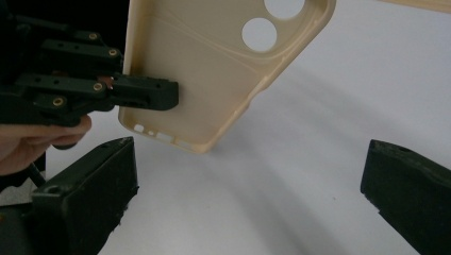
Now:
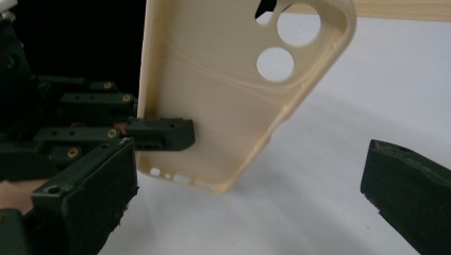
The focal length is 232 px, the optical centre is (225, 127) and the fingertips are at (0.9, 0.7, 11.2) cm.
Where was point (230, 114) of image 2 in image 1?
[211, 78]
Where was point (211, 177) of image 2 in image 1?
[192, 138]
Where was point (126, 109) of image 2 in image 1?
[111, 64]
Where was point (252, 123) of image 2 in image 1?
[233, 90]
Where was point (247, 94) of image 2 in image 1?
[229, 59]
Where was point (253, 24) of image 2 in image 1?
out of view
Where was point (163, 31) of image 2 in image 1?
out of view
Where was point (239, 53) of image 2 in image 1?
[224, 18]
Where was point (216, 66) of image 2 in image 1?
[200, 29]
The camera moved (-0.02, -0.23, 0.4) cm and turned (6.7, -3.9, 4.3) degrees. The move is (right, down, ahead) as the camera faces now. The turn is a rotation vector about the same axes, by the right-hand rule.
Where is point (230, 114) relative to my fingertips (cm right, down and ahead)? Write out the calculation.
In image 1: (211, 78)
Lens distortion: small
With the camera's turn undone = (211, 78) rotated by (-6.7, 3.9, -4.3) degrees = (224, 106)
Disparity in y = 106 − 114 = -8 px, too small to triangulate
Estimated depth ≈ 13.9 cm
Right of the camera = (x − centre x) × depth ÷ focal length = (230 − 225) × 13.9 ÷ 232 = 0.3 cm
Down from the camera = (y − centre y) × depth ÷ focal length = (114 − 127) × 13.9 ÷ 232 = -0.8 cm
Offset = (right, down, depth) − fingertips = (0.3, -0.8, 13.9) − (0.9, 0.7, 11.2) = (-0.6, -1.5, 2.7) cm
Would the fingertips close on that exact spot? no
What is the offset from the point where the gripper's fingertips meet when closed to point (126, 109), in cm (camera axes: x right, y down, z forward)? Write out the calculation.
In image 1: (111, 64)
Lens distortion: small
With the camera's turn undone = (111, 64) rotated by (-6.7, 3.9, -4.3) degrees = (129, 101)
Disparity in y = 101 − 109 = -8 px, too small to triangulate
Estimated depth ≈ 15.6 cm
Right of the camera = (x − centre x) × depth ÷ focal length = (126 − 225) × 15.6 ÷ 232 = -6.7 cm
Down from the camera = (y − centre y) × depth ÷ focal length = (109 − 127) × 15.6 ÷ 232 = -1.2 cm
Offset = (right, down, depth) − fingertips = (-6.7, -1.2, 15.6) − (0.9, 0.7, 11.2) = (-7.6, -1.9, 4.4) cm
Would the fingertips close on that exact spot? no
